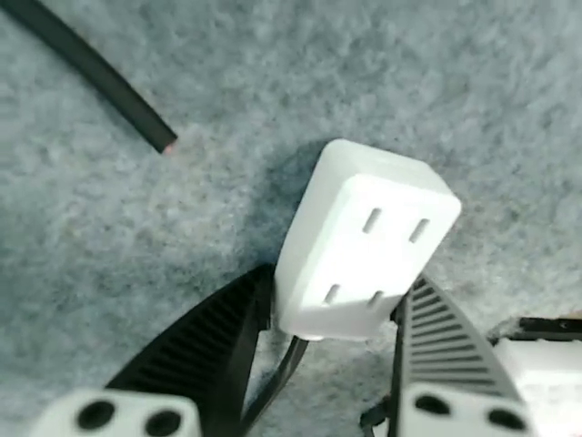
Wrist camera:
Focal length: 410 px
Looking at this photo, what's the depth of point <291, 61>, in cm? 9.1 cm, roughly.
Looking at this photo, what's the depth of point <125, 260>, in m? Close to 0.113 m.
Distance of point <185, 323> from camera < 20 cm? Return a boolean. true
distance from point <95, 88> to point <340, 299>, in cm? 7.5 cm or so.
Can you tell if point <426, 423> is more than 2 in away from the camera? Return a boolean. true
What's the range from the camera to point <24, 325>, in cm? The depth is 12.1 cm.
